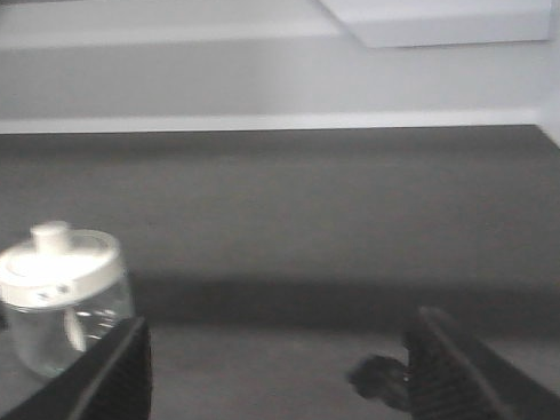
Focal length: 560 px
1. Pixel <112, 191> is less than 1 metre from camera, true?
Yes.
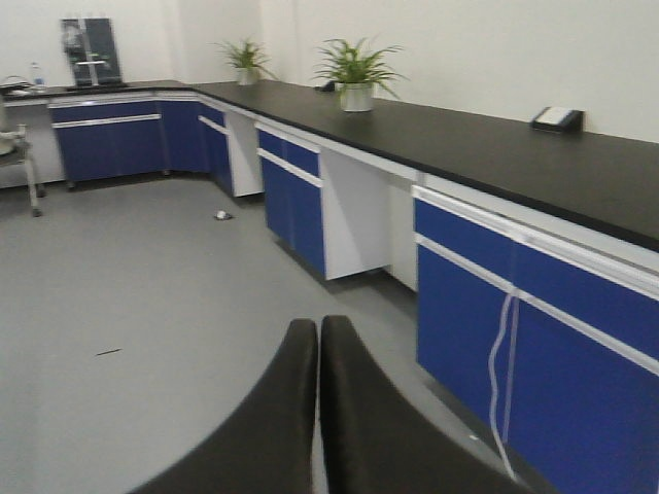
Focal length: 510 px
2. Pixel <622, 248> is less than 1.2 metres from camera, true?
Yes.
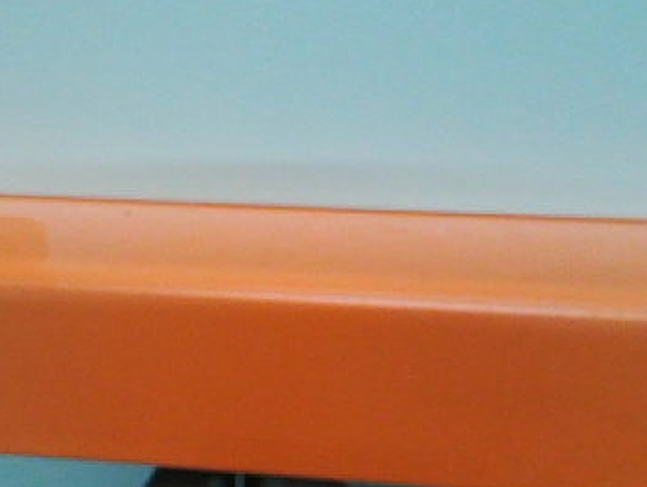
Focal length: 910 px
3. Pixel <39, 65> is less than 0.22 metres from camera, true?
Yes.
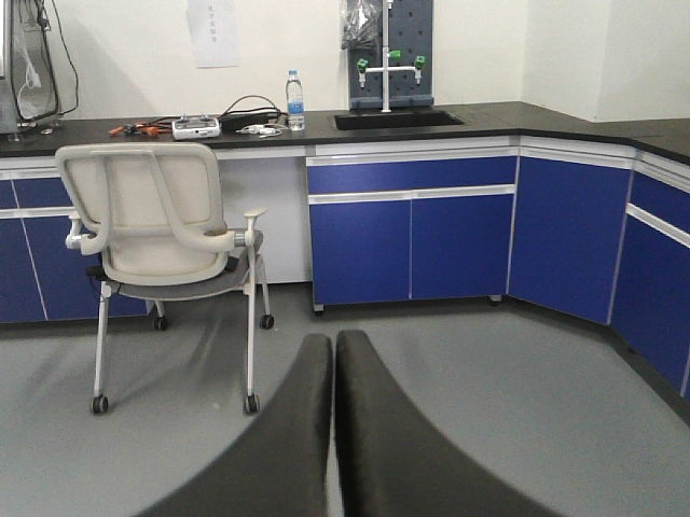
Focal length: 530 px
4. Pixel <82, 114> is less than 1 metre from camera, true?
No.
